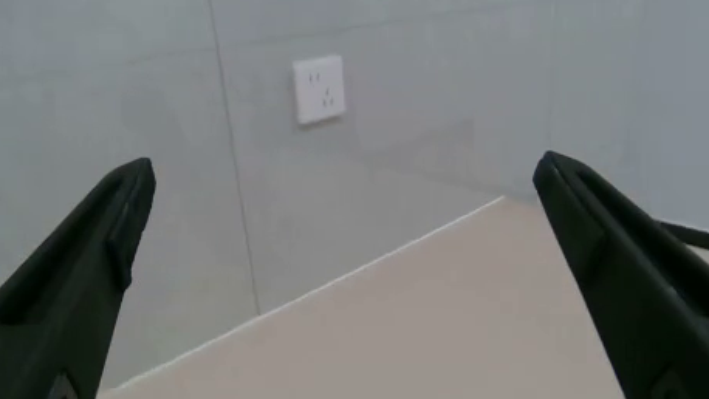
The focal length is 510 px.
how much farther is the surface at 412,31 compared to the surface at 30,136 around 272 mm
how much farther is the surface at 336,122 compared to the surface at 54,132 around 209 mm
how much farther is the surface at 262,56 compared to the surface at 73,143 around 106 mm
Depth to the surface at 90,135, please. around 444 mm
